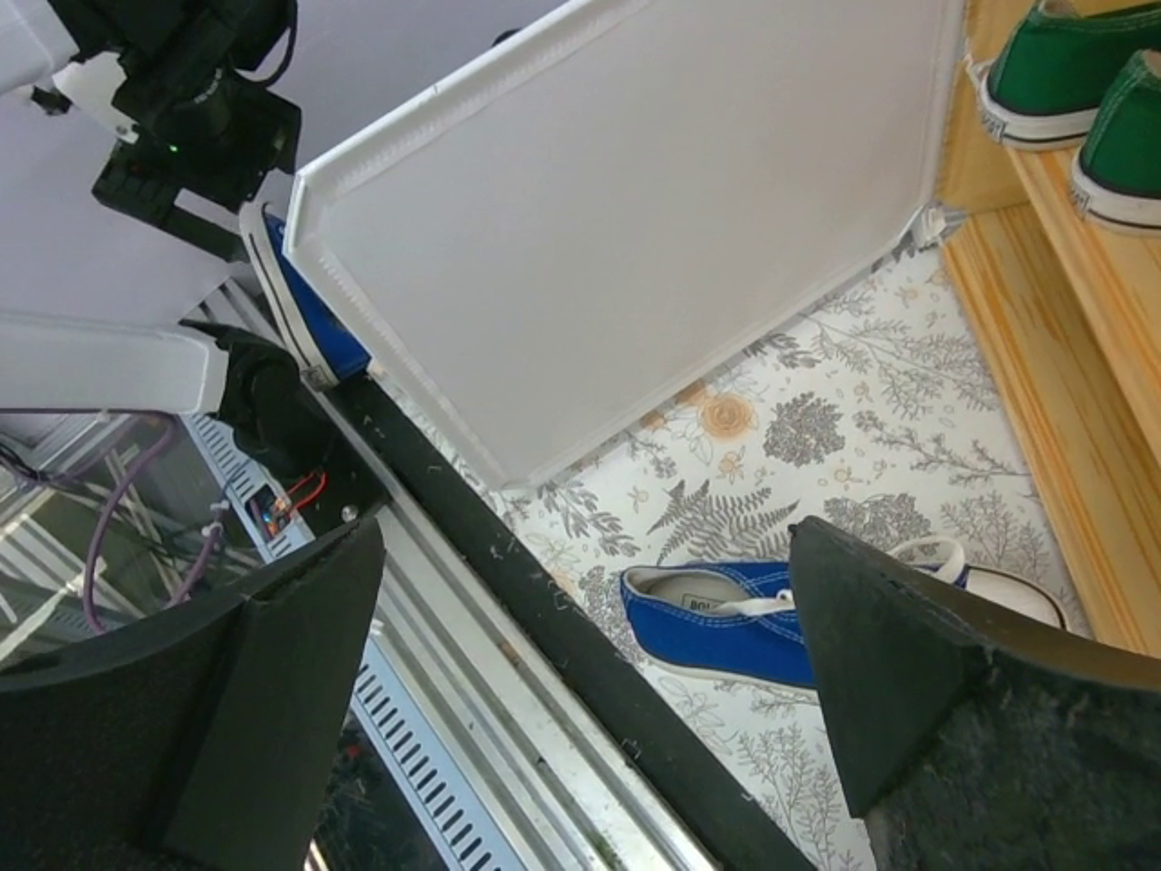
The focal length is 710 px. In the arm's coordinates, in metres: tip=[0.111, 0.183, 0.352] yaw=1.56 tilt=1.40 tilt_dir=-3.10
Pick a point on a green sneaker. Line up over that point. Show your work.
Green sneaker: pixel (1118, 162)
Where the gripper would land: (751, 741)
Error right in the image ≈ 0.222 m
Error up in the image ≈ 0.230 m
Image right, in the arm's axes = (cos(yaw), sin(yaw)) = (cos(1.56), sin(1.56)) = (0.011, 1.000)
Image up, in the arm's axes = (-sin(yaw), cos(yaw)) = (-1.000, 0.011)
Move = error right × image right + error up × image up = 0.222 × (0.011, 1.000) + 0.230 × (-1.000, 0.011) = (-0.228, 0.225) m
New position = tip + move = (0.111, 0.183) + (-0.228, 0.225) = (-0.117, 0.408) m
Length of the move = √((-0.228)² + 0.225²) = 0.320 m
Lined up before moving (within 0.02 m)? 0.320 ≥ 0.02, so no
